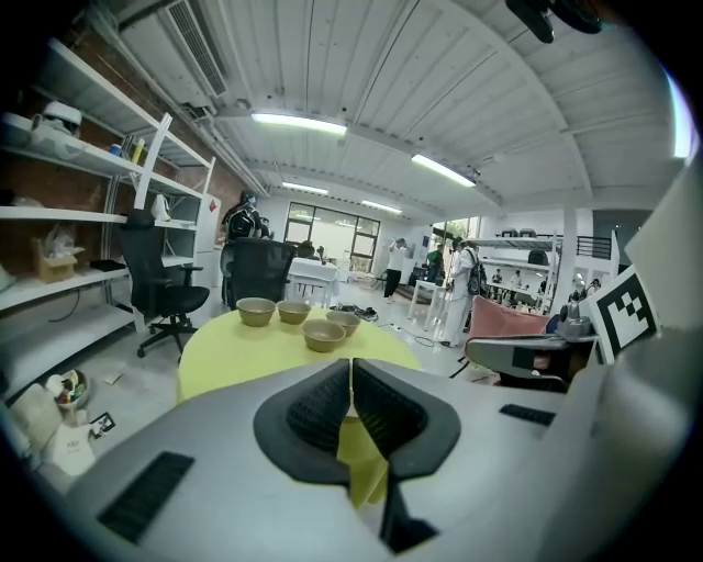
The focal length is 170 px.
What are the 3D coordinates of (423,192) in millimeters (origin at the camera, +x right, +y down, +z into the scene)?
(1863, -2155, 3745)

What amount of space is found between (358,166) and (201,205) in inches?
119.05

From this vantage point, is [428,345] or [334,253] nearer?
[428,345]

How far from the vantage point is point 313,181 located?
4123 millimetres

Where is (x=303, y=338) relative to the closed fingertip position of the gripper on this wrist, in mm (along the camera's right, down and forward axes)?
(-137, 118, 334)

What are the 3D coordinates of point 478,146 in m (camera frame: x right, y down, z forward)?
(1.869, -1.912, 1.675)

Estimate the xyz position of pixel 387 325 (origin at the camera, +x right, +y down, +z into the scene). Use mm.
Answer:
(595, 761, 2552)

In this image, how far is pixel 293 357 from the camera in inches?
14.06

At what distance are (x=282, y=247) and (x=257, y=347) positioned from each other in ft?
3.394

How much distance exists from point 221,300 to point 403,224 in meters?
4.940

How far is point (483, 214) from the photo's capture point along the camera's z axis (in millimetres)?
3358

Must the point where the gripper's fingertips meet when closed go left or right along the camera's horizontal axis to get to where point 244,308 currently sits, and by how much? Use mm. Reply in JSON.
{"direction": "left", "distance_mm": 326}

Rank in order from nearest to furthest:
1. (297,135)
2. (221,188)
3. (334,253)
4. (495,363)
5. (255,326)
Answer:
(495,363) < (255,326) < (297,135) < (221,188) < (334,253)

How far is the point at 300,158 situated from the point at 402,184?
8.053 ft

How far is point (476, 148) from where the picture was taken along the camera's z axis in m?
1.741

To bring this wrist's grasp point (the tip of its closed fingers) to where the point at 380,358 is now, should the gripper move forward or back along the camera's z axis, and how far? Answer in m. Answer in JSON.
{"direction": "forward", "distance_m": 0.314}

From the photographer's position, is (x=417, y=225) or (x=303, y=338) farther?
(x=417, y=225)

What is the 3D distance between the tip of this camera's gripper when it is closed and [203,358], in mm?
360

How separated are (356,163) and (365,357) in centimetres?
373.9

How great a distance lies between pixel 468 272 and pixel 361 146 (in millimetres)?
2754

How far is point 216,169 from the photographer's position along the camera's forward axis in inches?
93.51

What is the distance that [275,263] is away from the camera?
1.290 meters

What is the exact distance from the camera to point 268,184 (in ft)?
14.197

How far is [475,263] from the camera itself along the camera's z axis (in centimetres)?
213.5

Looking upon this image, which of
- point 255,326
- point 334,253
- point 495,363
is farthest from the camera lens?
point 334,253

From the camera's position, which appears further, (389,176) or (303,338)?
(389,176)

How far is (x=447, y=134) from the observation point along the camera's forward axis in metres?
1.698
